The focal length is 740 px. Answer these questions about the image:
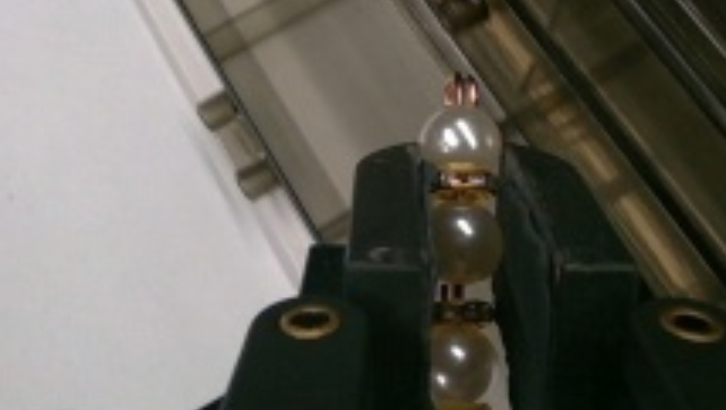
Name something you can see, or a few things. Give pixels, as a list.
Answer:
- short pearl strand (459, 235)

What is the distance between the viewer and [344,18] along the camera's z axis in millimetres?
243

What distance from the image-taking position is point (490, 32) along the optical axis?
18.9cm

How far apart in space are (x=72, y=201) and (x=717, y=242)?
0.182 metres

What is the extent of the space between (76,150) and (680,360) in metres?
0.211

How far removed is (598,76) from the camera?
0.507 feet

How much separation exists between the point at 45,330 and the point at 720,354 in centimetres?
20.1

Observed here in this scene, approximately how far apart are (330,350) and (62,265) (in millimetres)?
183

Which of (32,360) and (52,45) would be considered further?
(52,45)

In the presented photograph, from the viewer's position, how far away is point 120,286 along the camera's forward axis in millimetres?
223

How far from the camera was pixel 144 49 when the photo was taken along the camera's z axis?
0.801 feet

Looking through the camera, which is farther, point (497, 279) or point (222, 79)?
point (222, 79)

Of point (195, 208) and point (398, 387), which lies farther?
point (195, 208)

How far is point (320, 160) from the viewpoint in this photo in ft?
0.755

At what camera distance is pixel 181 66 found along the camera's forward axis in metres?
0.242

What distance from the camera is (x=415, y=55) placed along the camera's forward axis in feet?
0.779

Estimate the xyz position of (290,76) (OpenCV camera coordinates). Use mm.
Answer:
(-24, -42, 238)

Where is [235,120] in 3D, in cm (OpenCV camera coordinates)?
(-3.8, -2.6, 22.0)
